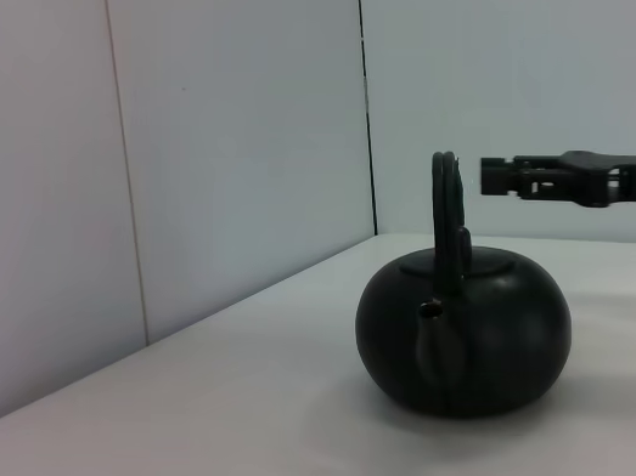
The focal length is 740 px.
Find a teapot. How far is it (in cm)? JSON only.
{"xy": [465, 335], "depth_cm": 40.7}
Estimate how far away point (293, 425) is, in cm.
45.7
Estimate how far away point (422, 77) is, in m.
0.91
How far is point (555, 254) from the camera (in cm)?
80.2
